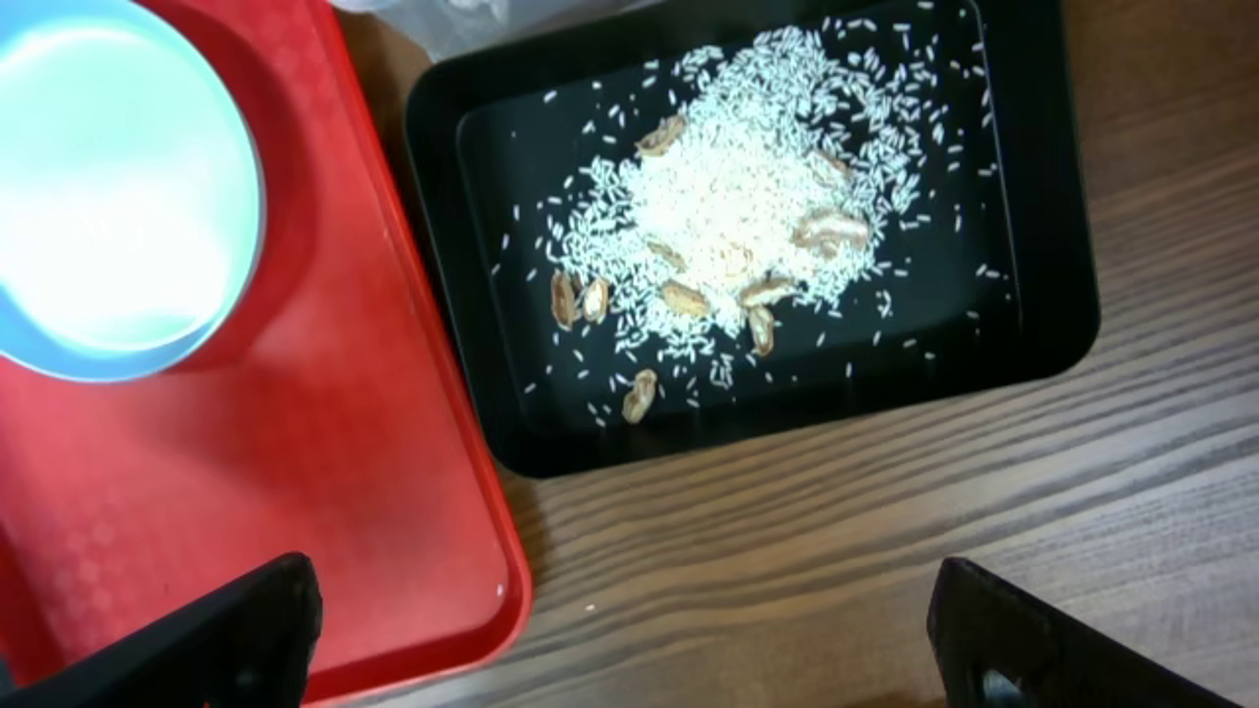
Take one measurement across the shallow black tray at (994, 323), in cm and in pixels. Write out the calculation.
Real size: about 27.2 cm
Opposite edges: (439, 275), (1075, 144)
Apparent size = sqrt((1075 - 439)^2 + (275 - 144)^2) = 649 px
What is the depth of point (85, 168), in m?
0.318
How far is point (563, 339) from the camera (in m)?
0.317
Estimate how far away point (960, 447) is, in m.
0.313
